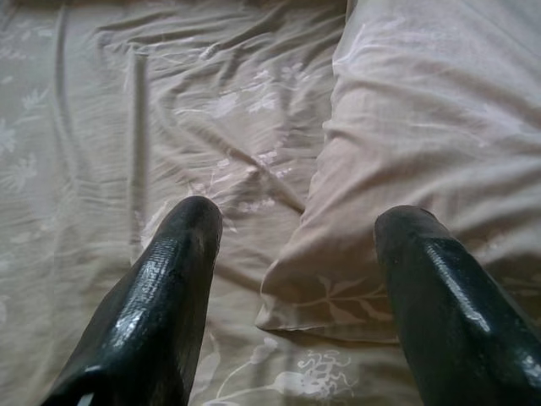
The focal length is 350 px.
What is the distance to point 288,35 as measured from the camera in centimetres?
63.2

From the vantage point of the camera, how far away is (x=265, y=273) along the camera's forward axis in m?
0.380

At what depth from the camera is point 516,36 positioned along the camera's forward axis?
37.3 centimetres

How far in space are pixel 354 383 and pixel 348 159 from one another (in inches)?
8.49

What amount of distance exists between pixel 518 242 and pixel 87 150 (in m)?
0.559

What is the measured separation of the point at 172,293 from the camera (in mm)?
61

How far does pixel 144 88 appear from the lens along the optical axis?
0.588 metres

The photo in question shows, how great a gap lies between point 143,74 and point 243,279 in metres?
0.446

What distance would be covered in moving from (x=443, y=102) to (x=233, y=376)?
34.5 cm

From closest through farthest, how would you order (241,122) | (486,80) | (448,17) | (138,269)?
(138,269) < (486,80) < (448,17) < (241,122)

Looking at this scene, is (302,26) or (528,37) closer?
(528,37)

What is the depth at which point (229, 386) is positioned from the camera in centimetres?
32.0

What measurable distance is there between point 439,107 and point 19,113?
26.31 inches

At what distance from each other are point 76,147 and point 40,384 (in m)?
0.338

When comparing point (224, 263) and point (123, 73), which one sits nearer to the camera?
point (224, 263)

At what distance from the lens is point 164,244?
7.0 cm

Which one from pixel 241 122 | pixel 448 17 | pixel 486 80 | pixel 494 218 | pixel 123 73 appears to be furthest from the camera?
pixel 123 73

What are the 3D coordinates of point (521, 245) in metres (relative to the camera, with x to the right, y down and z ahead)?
(0.190, 0.032, 0.253)

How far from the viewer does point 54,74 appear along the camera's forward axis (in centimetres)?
63.4

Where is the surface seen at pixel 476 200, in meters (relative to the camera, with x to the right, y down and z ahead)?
(0.167, -0.003, 0.272)

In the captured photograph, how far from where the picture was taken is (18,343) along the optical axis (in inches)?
14.43

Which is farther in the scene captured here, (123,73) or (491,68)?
(123,73)

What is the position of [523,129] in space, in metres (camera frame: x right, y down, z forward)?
(0.225, -0.066, 0.296)
